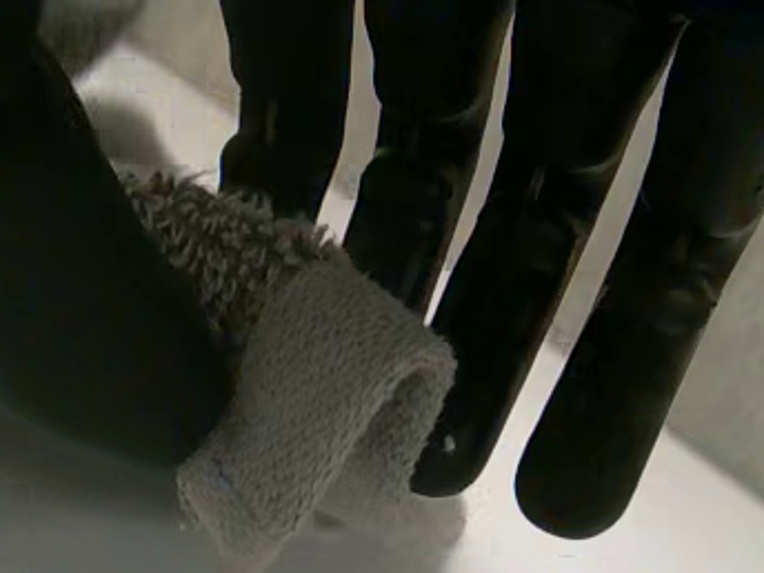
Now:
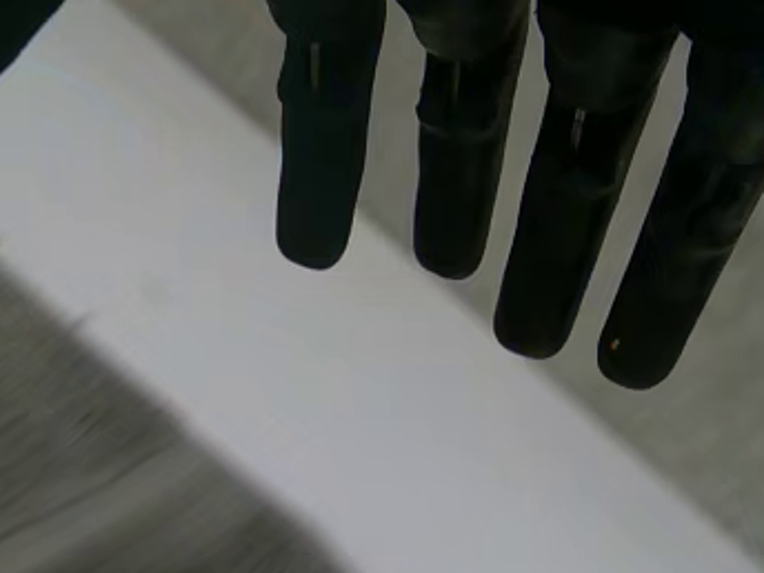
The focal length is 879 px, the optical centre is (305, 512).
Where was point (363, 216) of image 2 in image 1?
out of view
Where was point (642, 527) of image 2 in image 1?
out of view
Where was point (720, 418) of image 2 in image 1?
out of view
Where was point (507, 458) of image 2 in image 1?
out of view
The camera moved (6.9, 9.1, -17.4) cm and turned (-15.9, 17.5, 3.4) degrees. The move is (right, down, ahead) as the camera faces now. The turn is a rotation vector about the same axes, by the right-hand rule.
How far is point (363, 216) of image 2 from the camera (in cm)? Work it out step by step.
Match in image 1: out of view, so can't triangulate
Estimated depth ≈ 71.2 cm
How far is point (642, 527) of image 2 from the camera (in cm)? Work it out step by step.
Match in image 1: out of view, so can't triangulate
Estimated depth ≈ 58.8 cm
